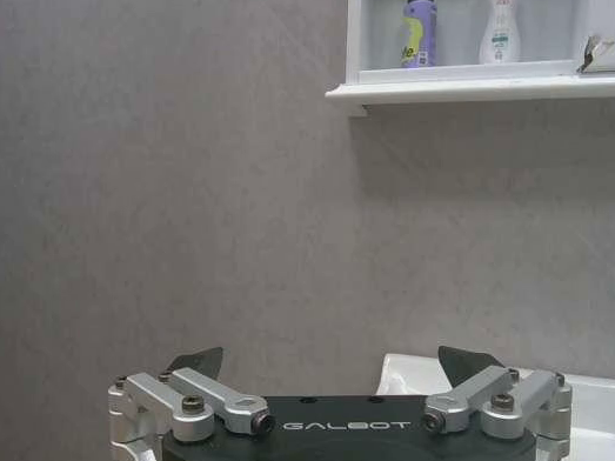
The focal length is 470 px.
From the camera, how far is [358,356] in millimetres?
738

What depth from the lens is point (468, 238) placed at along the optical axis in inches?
26.43

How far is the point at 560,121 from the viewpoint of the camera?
625mm

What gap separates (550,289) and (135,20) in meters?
0.81

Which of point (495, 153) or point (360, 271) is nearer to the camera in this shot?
point (495, 153)

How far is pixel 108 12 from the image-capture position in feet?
2.77

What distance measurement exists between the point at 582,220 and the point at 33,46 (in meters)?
1.01

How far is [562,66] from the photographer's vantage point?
530mm

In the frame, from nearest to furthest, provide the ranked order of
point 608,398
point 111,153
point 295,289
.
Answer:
point 608,398
point 295,289
point 111,153

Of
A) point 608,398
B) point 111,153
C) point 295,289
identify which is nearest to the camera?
point 608,398

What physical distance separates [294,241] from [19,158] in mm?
609

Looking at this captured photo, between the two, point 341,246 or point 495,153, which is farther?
point 341,246

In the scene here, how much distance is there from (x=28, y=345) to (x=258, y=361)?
0.53 meters

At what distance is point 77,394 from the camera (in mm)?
934

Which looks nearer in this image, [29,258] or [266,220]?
[266,220]

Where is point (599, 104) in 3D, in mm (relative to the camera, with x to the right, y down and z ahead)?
(384, -166, 610)

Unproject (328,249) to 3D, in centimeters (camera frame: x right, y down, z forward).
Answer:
(3.4, 3.2, 74.2)

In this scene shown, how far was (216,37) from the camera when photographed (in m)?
0.78

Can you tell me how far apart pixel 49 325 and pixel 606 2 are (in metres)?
1.06

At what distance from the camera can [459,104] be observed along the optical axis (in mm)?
665

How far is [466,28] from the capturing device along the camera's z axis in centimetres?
65.9

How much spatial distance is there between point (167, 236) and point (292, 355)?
310 mm

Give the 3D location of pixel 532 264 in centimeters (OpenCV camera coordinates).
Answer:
(31.7, 4.8, 64.6)
